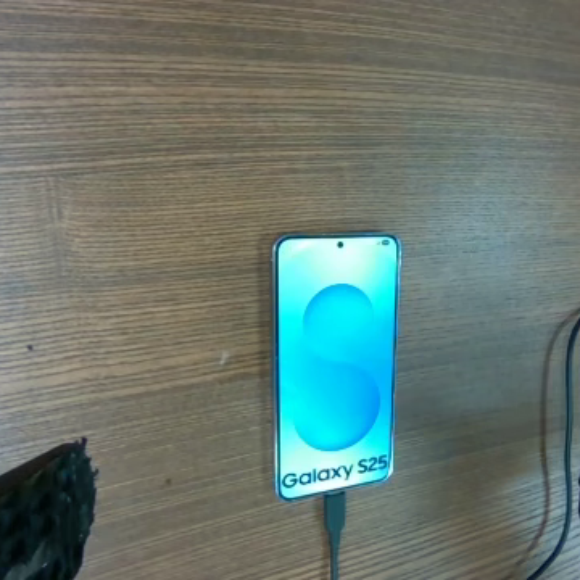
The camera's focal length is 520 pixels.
* **depth reading for the phone (cm):** 27
